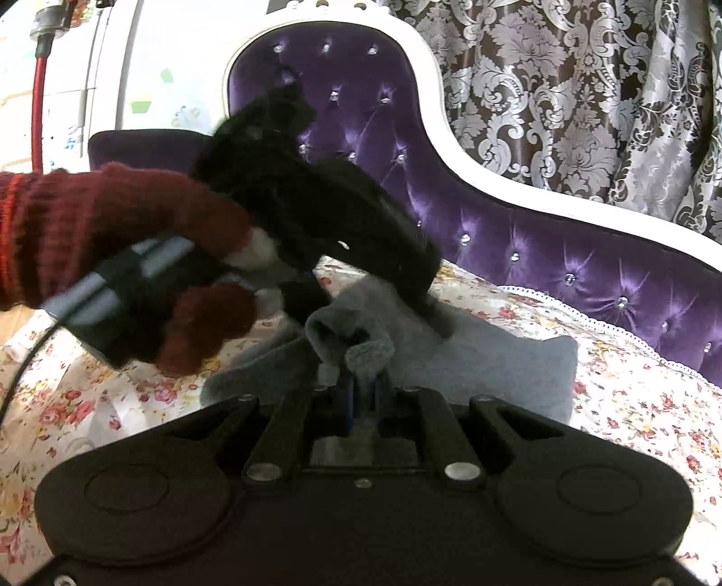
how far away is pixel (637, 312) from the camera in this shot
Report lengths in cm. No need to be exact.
37 cm
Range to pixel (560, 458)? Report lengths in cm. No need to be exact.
5 cm
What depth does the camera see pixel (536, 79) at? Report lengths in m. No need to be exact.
0.43 m
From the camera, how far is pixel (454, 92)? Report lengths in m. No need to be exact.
0.53 m
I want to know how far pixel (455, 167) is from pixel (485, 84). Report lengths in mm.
165 mm
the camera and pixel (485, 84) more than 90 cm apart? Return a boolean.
False
